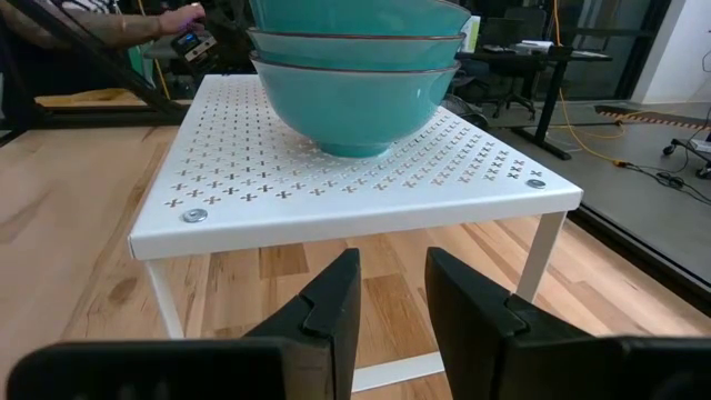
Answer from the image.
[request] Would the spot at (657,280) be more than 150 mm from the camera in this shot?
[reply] Yes
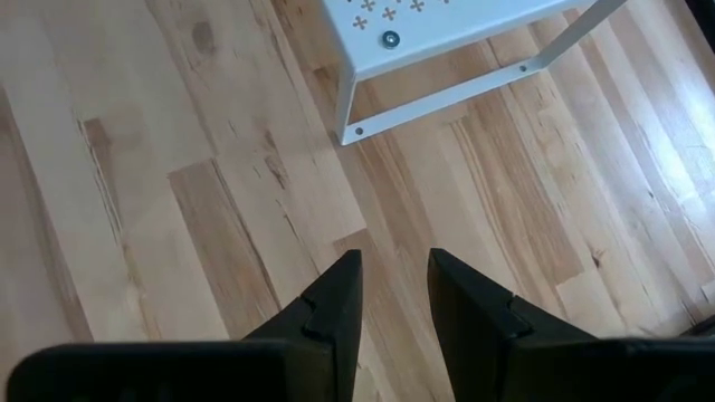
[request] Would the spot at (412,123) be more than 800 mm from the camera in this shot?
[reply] No
